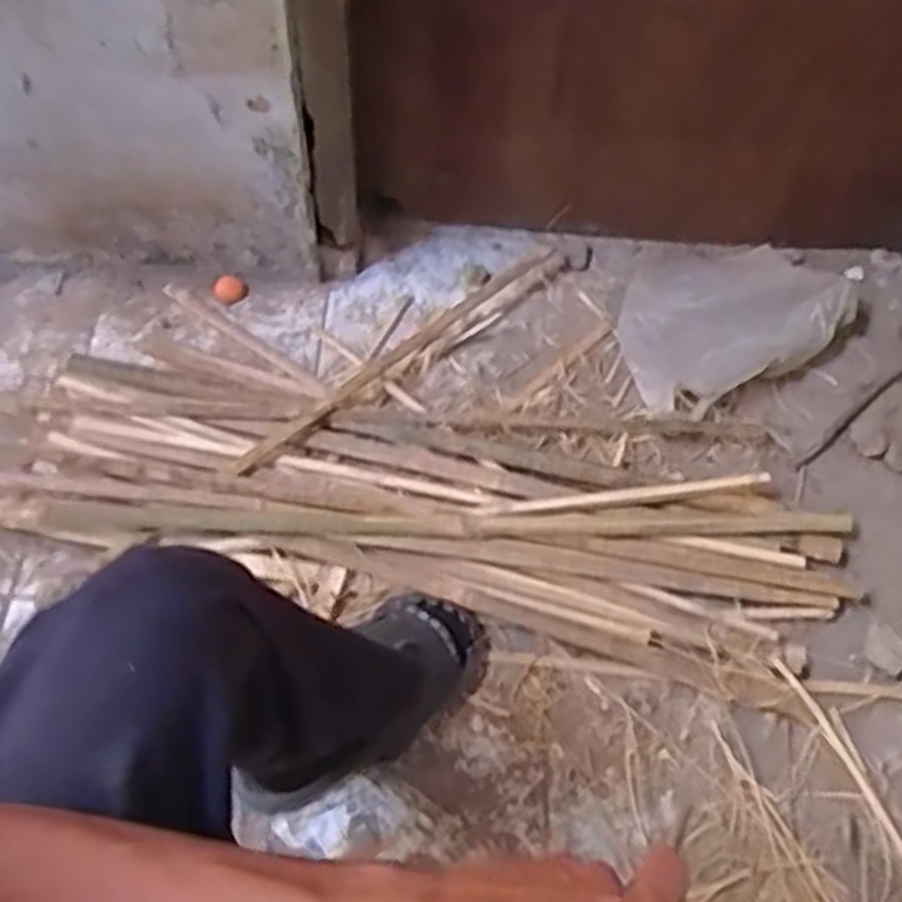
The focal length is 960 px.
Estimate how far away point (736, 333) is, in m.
1.259
